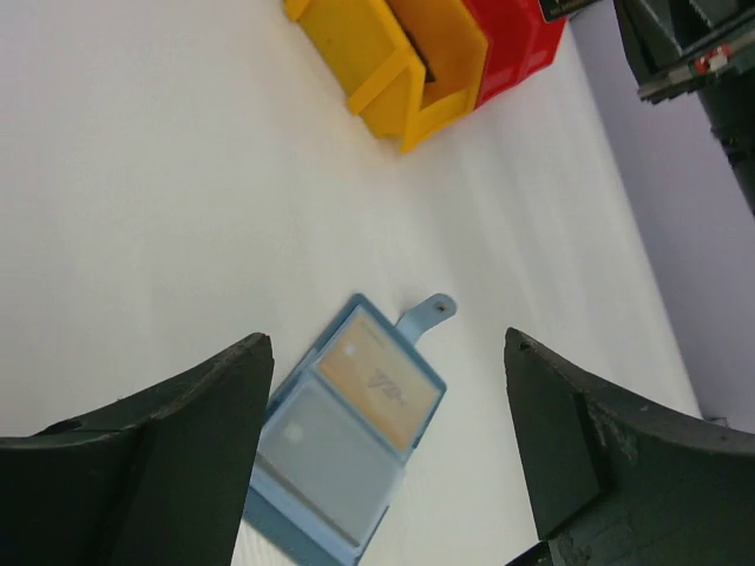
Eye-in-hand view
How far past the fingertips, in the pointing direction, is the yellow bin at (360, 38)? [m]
That'd be 0.287 metres.
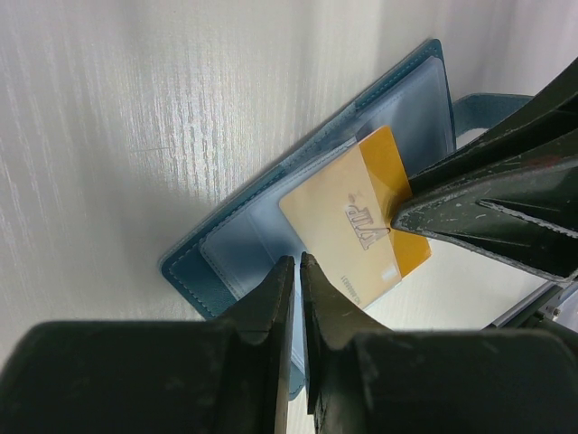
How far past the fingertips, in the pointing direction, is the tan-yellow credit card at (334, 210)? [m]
That'd be 0.017 metres.
